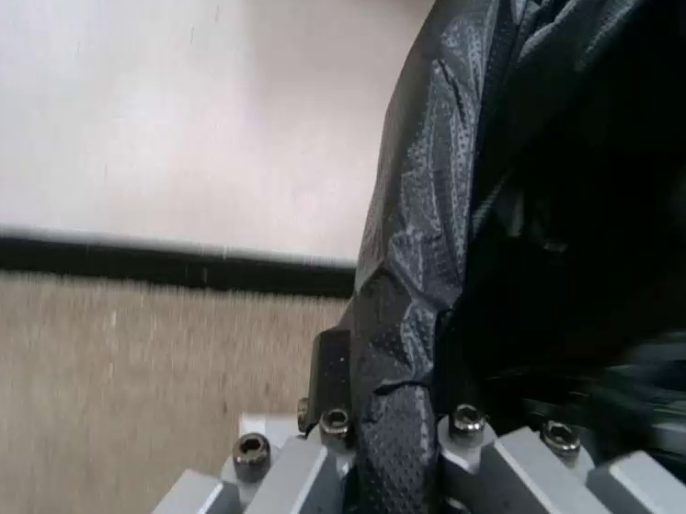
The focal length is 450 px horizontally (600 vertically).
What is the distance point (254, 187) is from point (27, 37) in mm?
251

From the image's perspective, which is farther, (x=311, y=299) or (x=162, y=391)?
(x=311, y=299)

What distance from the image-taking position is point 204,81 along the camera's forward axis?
48.6 cm

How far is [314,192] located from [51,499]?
369 millimetres

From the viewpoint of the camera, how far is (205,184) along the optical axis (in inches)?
21.38

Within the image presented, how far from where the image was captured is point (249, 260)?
600 millimetres

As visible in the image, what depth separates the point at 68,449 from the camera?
445 millimetres

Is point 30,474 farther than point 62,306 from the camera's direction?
No

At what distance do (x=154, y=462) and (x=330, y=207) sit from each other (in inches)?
11.90

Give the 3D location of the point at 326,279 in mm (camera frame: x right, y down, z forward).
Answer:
(-22, 25, 631)

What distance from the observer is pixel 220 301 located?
608 millimetres

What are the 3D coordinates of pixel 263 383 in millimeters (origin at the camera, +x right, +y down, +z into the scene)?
(-98, 118, 547)

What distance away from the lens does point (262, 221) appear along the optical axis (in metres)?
0.58

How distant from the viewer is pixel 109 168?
1.704ft

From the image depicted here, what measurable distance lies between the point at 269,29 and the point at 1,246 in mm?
389

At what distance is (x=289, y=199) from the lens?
56.9cm

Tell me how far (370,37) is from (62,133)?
0.35 metres

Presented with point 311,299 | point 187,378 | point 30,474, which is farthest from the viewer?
point 311,299

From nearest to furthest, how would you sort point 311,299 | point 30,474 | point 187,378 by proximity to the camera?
point 30,474, point 187,378, point 311,299

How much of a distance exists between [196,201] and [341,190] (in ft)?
0.59

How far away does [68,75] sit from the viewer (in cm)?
46.5

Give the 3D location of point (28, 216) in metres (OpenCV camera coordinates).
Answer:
(-0.377, -0.036, 0.534)
